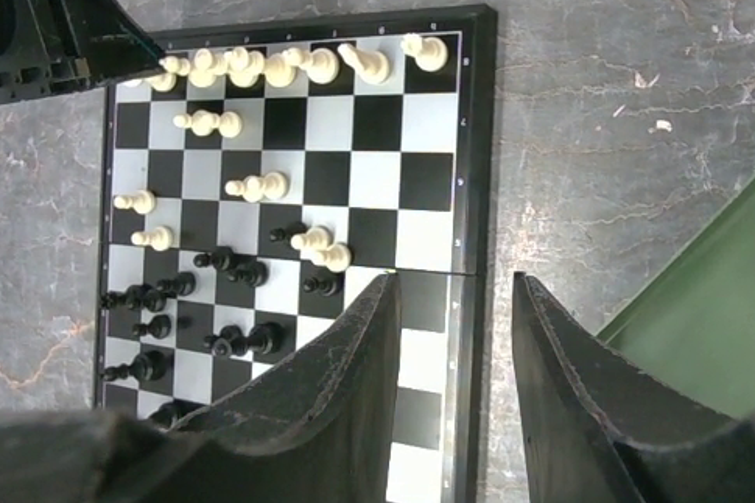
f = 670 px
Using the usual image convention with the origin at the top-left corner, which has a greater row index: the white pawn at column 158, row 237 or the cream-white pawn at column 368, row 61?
The white pawn.
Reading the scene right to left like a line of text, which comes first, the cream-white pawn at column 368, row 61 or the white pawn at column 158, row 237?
The cream-white pawn.
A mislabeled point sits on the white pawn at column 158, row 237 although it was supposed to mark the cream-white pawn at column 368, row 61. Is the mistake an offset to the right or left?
Left.
